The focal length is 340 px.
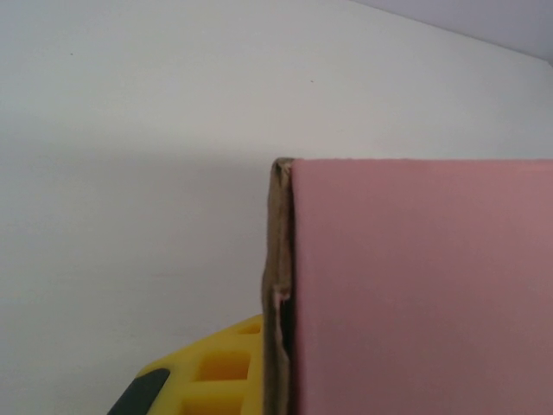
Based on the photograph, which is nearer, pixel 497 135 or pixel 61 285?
pixel 61 285

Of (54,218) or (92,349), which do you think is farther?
(54,218)

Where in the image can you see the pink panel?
(415, 286)

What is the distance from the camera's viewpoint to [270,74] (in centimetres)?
36.3

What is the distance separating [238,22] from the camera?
0.39m

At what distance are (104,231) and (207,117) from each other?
5.34 inches

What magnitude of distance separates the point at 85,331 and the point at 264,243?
0.411ft

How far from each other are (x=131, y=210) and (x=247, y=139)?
0.394 feet

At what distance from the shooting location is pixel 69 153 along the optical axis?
0.24 metres

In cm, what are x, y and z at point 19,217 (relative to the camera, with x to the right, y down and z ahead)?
(-15.6, 0.6, 20.5)

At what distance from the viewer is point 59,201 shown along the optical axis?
21.8 cm

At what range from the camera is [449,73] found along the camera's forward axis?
0.52 m

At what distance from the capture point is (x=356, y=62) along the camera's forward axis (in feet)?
1.44

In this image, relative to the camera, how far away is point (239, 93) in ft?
1.08

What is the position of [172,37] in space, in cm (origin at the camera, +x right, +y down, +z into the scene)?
(-10.2, -17.2, 34.0)

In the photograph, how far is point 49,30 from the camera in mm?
291

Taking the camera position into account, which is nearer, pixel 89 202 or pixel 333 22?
pixel 89 202

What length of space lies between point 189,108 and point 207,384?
274mm
